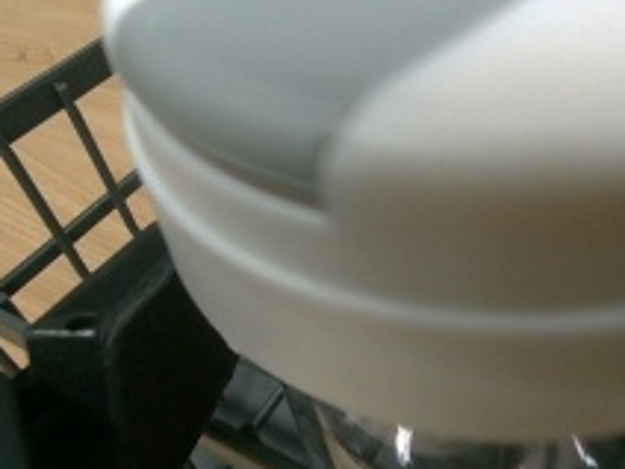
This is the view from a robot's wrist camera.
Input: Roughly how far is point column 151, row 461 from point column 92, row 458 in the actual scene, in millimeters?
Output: 6 mm
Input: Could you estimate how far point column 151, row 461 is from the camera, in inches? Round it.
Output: 3 in
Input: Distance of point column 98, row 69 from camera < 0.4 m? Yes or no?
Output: yes
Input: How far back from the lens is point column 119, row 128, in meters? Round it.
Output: 0.33 m
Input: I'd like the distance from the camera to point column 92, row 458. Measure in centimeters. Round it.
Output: 7 cm
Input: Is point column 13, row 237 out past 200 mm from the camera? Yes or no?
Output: yes
